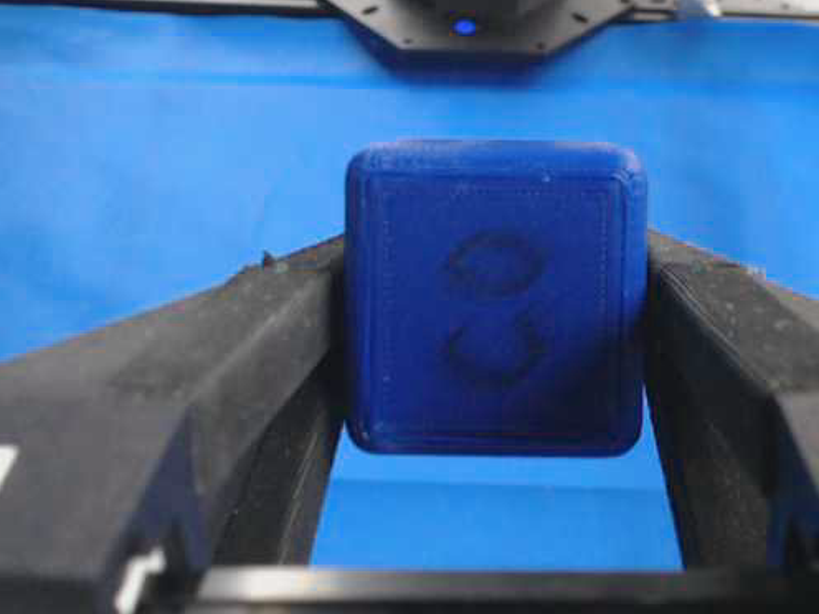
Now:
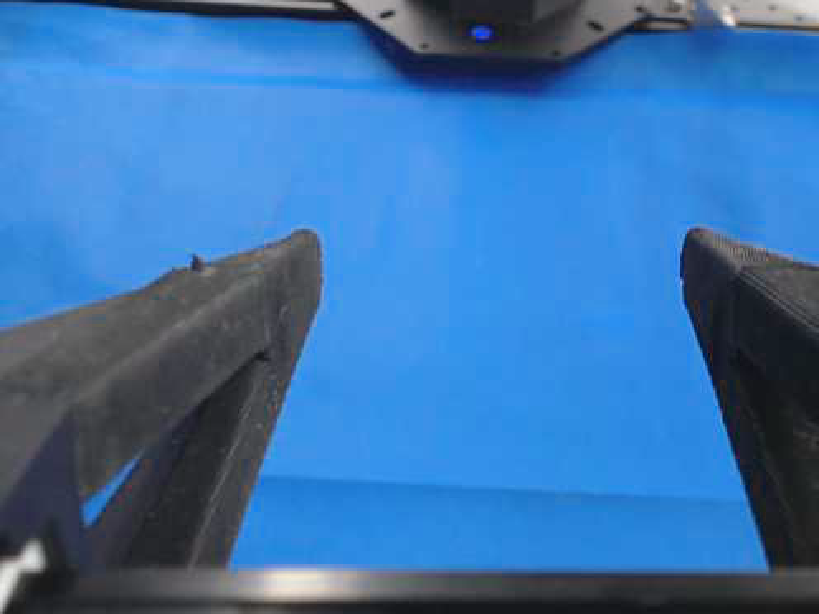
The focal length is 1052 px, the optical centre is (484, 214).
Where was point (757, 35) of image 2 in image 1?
[742, 24]
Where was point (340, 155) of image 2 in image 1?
[326, 153]
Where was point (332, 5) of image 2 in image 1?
[316, 3]
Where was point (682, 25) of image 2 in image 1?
[668, 15]
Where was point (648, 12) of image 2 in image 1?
[632, 3]
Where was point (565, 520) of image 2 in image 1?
[555, 515]
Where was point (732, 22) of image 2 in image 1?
[717, 11]
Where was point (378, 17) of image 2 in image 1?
[362, 13]
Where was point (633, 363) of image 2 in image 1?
hidden
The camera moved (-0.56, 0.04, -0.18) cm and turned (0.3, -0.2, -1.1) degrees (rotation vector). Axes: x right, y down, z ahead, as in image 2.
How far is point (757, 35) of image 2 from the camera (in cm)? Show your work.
Same point in image 1: (742, 24)
Lens distortion: small
With the camera's turn undone = (742, 24) rotated by (-0.3, 0.2, 1.1) degrees = (749, 35)
Disparity in x = 749 - 757 = -8 px, too small to triangulate
Depth: about 64.2 cm
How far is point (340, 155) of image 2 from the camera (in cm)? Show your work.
Same point in image 1: (326, 153)
Lens distortion: small
With the camera's turn undone = (326, 153) rotated by (-0.3, 0.2, 1.1) degrees = (331, 156)
Disparity in x = 331 - 340 = -9 px, too small to triangulate
Depth: about 58.2 cm
